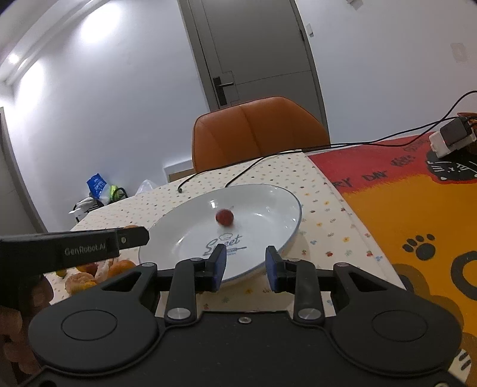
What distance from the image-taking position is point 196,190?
0.496 m

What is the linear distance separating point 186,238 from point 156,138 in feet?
5.364

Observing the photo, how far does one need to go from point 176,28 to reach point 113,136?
3.517 feet

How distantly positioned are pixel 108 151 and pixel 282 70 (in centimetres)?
164.6

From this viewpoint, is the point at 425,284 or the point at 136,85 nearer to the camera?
the point at 425,284

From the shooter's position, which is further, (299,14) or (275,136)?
(299,14)

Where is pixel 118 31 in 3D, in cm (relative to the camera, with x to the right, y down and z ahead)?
(-109.7, -142.2, 127.8)

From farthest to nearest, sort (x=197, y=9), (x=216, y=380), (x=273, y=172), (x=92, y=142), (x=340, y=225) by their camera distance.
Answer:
(x=92, y=142), (x=197, y=9), (x=273, y=172), (x=340, y=225), (x=216, y=380)

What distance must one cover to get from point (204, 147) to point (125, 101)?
55.99 inches

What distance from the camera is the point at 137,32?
51.49 inches

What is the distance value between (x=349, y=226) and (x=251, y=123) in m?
0.593

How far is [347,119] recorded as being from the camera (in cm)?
128.2

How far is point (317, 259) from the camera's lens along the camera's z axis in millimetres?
219

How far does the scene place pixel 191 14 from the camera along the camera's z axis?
1282 mm

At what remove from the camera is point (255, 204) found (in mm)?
323

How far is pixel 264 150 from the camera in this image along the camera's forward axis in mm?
758

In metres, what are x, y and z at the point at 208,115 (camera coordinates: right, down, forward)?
(-0.122, -0.273, 0.708)

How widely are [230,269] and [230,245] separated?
4.5 cm

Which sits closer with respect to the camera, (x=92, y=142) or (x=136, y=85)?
(x=136, y=85)

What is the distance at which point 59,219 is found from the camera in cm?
200.5

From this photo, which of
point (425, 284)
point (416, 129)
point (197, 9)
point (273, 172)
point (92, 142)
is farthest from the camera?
point (92, 142)

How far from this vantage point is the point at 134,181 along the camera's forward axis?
72.84 inches

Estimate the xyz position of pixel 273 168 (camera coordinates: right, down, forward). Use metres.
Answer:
(0.064, -0.063, 0.492)
